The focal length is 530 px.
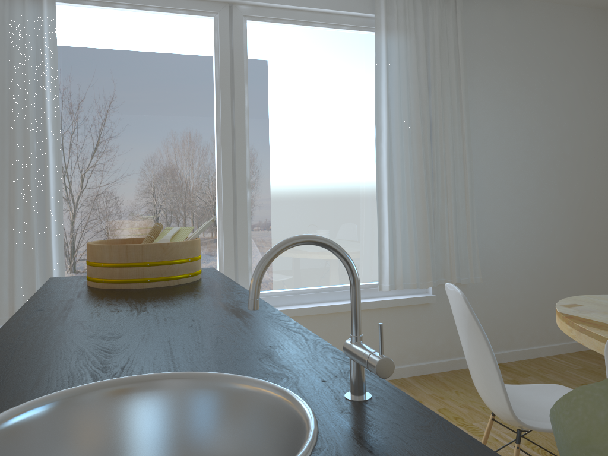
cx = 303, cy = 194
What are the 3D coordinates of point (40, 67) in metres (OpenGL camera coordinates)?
(-1.42, 0.68, -2.83)

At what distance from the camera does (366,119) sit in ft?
11.9

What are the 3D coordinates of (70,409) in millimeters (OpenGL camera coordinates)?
(-318, -294, -717)

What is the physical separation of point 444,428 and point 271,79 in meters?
3.01

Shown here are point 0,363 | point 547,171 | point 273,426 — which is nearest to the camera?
point 273,426

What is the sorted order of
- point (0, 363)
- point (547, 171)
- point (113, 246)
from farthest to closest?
point (547, 171) → point (113, 246) → point (0, 363)

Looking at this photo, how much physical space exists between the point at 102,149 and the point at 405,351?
2.34 metres

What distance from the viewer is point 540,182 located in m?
3.99

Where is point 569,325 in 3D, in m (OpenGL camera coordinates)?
(1.03, -0.51, -2.04)

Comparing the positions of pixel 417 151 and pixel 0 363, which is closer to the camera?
pixel 0 363

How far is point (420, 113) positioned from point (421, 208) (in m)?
0.64

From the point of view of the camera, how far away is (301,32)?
348 centimetres

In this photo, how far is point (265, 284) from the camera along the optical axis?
132 inches

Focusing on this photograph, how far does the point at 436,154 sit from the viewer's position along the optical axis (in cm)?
359

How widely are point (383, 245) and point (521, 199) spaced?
4.02 ft

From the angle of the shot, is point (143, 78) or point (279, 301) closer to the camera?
point (143, 78)

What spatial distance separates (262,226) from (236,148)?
53cm

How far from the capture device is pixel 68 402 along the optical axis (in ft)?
2.35

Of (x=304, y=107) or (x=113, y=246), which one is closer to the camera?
(x=113, y=246)

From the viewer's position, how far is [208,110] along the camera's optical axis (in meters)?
3.26

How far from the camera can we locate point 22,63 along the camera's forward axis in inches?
109

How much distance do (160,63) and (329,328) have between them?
1.96 metres

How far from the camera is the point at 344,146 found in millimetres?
3562
